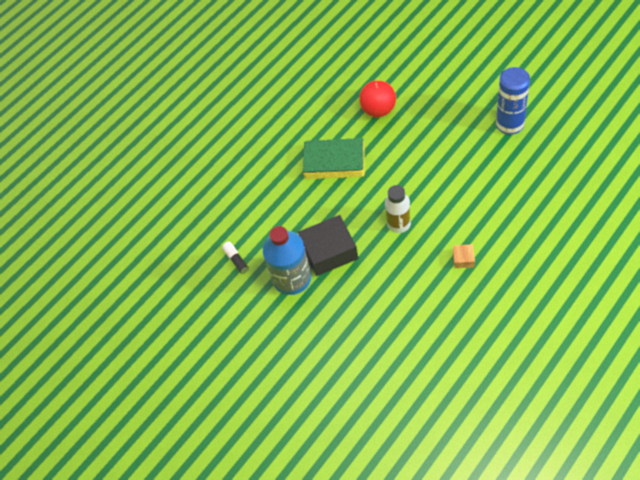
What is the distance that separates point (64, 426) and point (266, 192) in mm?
549

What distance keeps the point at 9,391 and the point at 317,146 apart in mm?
701

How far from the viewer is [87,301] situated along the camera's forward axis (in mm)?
1534

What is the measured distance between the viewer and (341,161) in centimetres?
160.0

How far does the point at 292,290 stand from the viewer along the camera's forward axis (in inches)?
58.12

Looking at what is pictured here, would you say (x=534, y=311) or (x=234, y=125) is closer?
(x=534, y=311)

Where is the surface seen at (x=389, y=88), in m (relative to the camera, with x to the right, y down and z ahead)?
(0.133, -0.289, 1.637)

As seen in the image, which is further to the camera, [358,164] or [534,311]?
[358,164]

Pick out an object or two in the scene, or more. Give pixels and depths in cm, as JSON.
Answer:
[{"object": "box", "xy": [328, 245], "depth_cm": 148.3}, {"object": "bottle", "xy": [286, 261], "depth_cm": 140.3}]

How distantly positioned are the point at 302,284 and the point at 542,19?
0.78m

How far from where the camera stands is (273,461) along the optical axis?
133.7cm

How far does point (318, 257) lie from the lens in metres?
1.47

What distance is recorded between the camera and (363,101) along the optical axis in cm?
164.0

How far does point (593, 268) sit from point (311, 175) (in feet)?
1.74

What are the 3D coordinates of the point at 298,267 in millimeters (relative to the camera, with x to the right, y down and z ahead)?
(-36, 46, 1427)

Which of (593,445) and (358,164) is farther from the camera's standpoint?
(358,164)

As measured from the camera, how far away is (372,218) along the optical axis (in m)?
1.55

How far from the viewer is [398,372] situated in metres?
1.39
